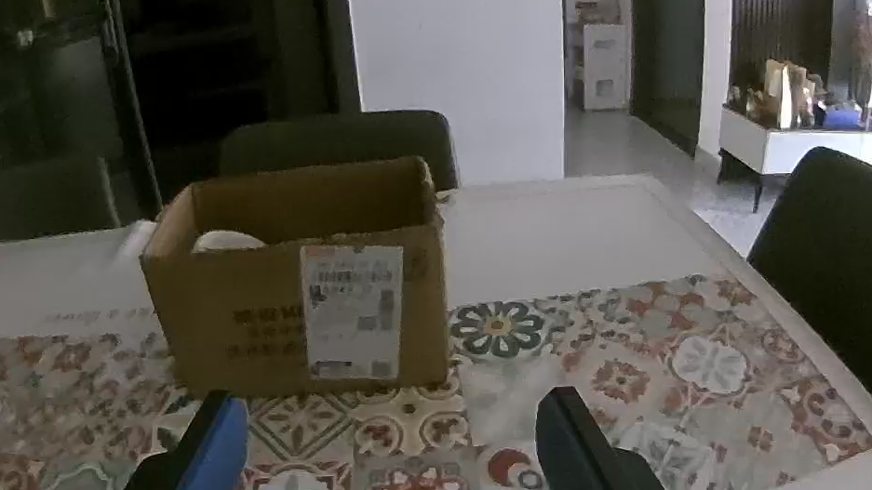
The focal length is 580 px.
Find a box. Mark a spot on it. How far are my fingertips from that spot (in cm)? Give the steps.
Where the fingertips would meet: at (394, 405), depth ≈ 12.9 cm
Box: at (296, 313), depth ≈ 44.1 cm
Forward = object depth - fingertip depth = 44.1 - 12.9 = 31.2 cm
Right of the fingertips ≈ -7.4 cm
Down from the fingertips ≈ 1.5 cm
Total distance = √(forward² + right² + down²) = √(31.2² + (-7.4)² + 1.5²) = 32.1 cm
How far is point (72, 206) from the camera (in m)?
0.887
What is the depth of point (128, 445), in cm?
44.2
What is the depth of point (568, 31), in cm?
342.7
